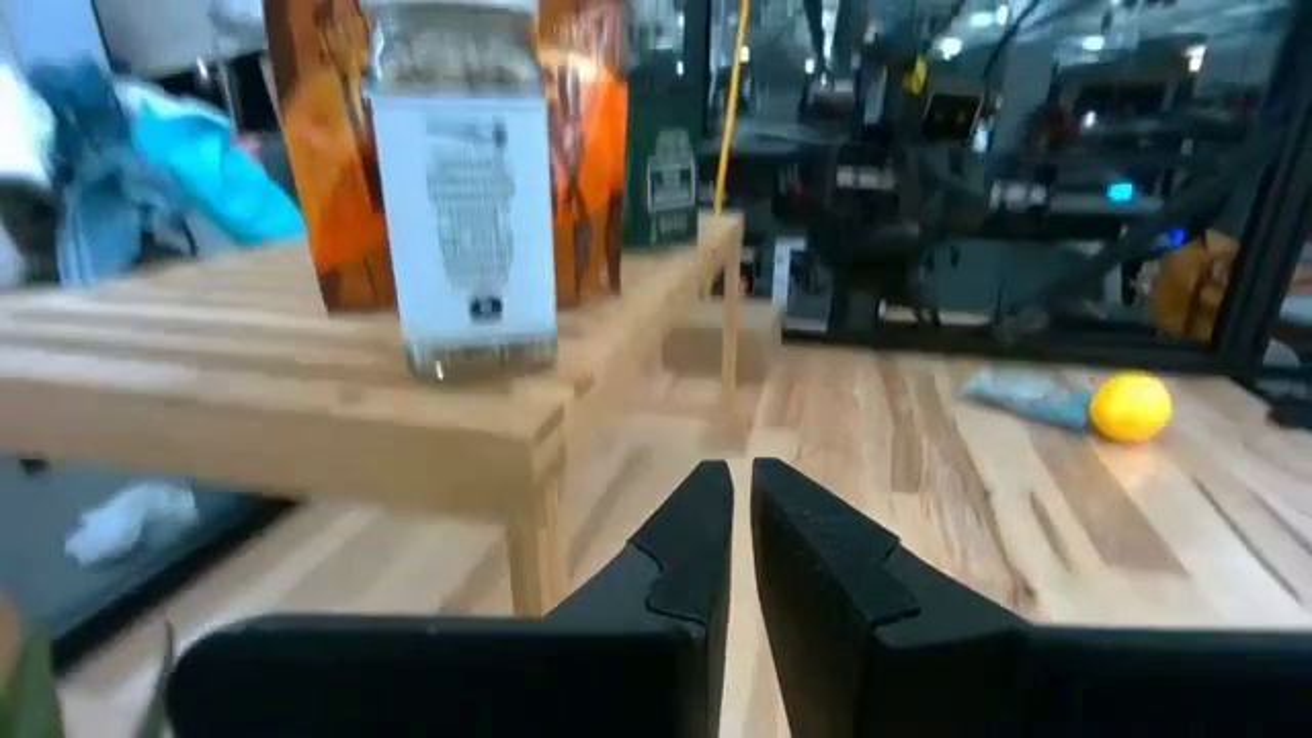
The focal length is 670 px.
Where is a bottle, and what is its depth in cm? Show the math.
Location: (458, 101)
Endpoints: (384, 192), (548, 183)
Apparent span = √((548 - 384)² + (192 - 183)²) = 164 px
Actual span ≈ 4.2 cm
Depth = focal length · actual span / apparent span = 670 · 4.2 / 164 = 17.2 cm
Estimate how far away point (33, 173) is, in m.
1.010
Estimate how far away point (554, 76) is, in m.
0.237
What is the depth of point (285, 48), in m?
0.212
